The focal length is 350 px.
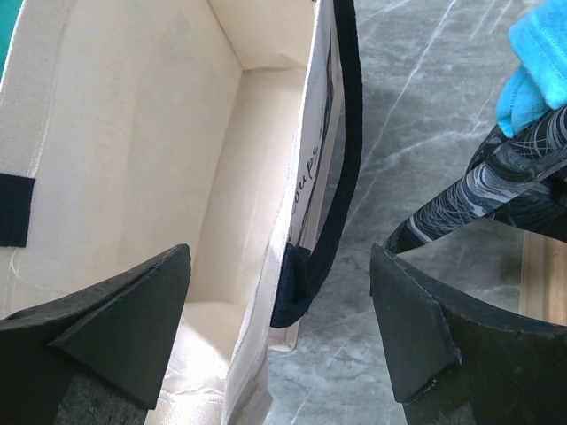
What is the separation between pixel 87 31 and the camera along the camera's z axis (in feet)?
0.75

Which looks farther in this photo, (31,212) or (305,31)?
(305,31)

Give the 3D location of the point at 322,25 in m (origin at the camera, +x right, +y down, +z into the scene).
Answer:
(0.016, -0.094, 0.176)

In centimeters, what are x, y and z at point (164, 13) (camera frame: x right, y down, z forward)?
(-10.7, -16.7, 29.2)

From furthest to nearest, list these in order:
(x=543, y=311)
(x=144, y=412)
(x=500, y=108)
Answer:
(x=543, y=311), (x=500, y=108), (x=144, y=412)

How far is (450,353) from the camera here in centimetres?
7.2

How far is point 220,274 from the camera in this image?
396 mm

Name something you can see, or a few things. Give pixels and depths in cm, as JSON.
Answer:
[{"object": "canvas bag", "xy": [133, 133], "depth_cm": 28.0}]

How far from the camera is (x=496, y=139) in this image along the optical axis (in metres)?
0.32

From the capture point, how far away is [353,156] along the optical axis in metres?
0.27

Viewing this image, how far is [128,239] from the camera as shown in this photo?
0.917 ft

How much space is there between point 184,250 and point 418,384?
0.325 ft

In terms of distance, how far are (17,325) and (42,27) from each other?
20.7cm

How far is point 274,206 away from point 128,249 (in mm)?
174

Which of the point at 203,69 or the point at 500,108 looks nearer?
the point at 500,108

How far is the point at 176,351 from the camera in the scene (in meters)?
0.20

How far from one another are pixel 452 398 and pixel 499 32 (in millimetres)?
510

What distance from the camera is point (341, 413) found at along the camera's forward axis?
13.86 inches
